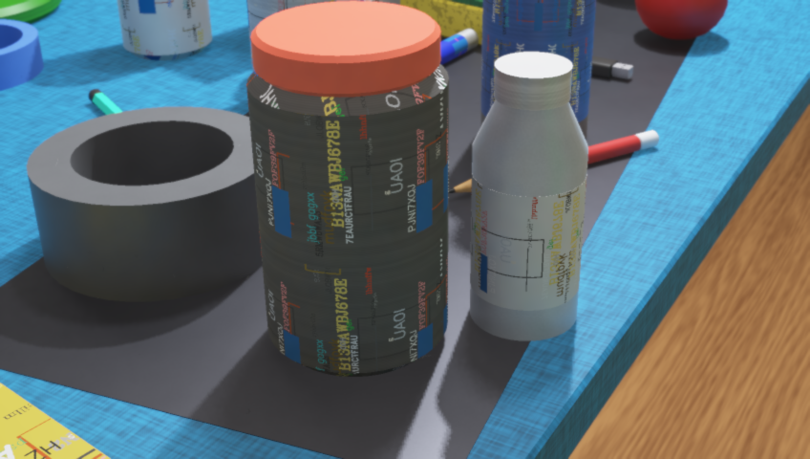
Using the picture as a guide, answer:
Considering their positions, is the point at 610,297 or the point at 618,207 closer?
the point at 610,297

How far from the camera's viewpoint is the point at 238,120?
0.546 metres

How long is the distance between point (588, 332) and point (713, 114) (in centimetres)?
26.7

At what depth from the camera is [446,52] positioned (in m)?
0.752

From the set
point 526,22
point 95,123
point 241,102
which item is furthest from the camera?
point 241,102

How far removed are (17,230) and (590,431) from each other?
3.520ft

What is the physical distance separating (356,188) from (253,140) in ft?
0.154

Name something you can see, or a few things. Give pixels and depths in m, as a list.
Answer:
- battery (458, 45): 0.764 m
- jar (351, 184): 0.387 m

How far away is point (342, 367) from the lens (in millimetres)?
424

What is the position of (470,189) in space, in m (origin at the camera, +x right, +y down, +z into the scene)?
(0.034, -0.021, 0.573)

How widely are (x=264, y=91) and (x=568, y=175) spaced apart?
122 mm

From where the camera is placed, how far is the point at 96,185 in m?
0.482

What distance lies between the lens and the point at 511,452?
392 mm

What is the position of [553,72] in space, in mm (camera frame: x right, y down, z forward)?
(56, -60, 414)

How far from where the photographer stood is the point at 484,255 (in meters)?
0.445

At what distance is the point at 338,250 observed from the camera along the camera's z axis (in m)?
0.400

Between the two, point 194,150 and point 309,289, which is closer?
point 309,289

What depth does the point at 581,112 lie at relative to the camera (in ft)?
2.043
